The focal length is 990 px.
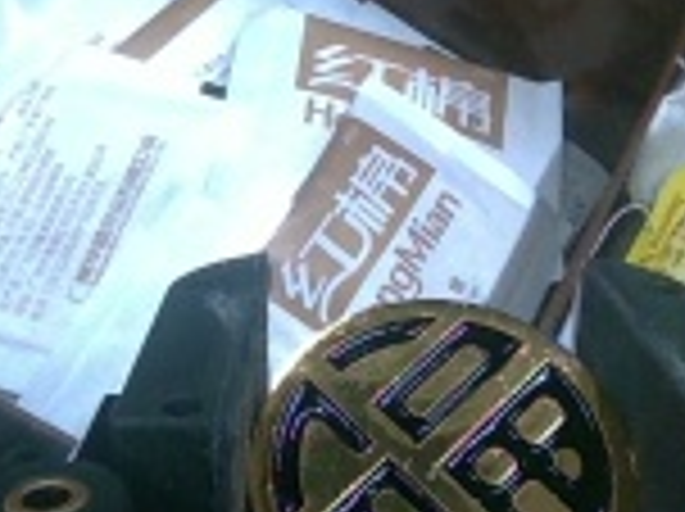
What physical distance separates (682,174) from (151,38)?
4.01 inches

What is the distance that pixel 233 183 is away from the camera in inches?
6.71

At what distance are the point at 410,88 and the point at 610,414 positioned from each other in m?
0.110

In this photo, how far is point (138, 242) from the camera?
16.2cm

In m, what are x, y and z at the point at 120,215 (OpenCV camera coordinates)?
(-0.038, -0.007, 0.166)

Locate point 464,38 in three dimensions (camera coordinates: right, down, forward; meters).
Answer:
(0.026, -0.046, 0.210)

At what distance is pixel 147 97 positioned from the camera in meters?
0.182

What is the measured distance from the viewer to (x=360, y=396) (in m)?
0.093

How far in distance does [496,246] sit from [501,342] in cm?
8.3

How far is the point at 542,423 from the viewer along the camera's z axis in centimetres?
9.2

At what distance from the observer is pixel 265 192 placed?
0.555 feet

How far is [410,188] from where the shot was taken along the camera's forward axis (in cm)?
17.5

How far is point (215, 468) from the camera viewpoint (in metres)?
0.075

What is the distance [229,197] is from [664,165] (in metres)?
0.074

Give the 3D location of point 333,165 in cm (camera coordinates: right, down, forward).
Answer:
(-0.2, -1.6, 17.4)

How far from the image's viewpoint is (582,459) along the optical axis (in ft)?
0.294

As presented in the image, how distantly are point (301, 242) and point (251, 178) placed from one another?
1.7 cm
